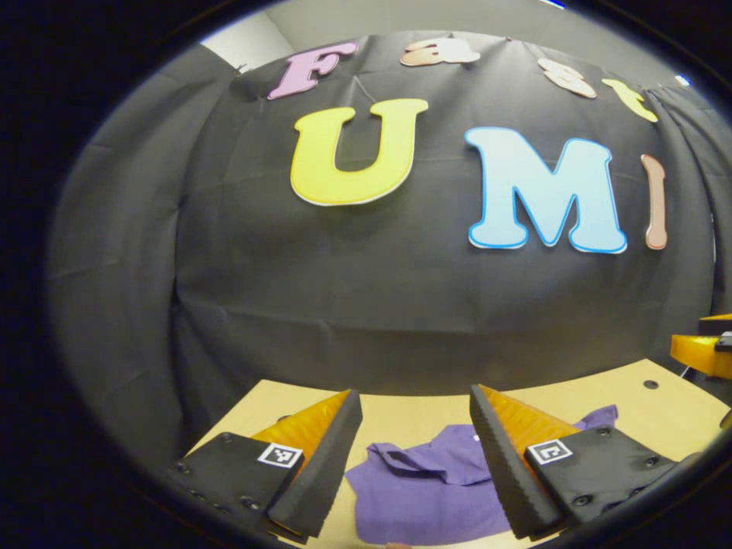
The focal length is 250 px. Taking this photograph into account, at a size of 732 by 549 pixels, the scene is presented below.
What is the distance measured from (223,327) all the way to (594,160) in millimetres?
1236

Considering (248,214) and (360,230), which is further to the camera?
(248,214)

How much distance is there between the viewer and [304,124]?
601 millimetres

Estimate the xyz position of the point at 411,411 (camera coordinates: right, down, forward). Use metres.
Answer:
(0.088, 0.358, 0.479)

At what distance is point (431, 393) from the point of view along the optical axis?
54.4 centimetres

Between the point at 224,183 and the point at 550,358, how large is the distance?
1.129 m

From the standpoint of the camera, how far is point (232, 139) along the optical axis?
680 millimetres

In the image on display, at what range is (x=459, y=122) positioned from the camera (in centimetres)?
48.5

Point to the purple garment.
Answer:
(423, 489)

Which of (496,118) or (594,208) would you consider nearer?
(594,208)

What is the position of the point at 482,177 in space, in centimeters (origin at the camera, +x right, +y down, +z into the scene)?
(25.4, -25.4, 47.5)

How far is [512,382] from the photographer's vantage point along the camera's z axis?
0.491 metres

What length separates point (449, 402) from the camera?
0.496 m

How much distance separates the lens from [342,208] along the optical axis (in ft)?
1.850

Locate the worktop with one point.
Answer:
(639,401)

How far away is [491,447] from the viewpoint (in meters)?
0.071

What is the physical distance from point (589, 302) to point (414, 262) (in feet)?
1.506

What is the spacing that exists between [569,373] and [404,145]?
81.7 centimetres
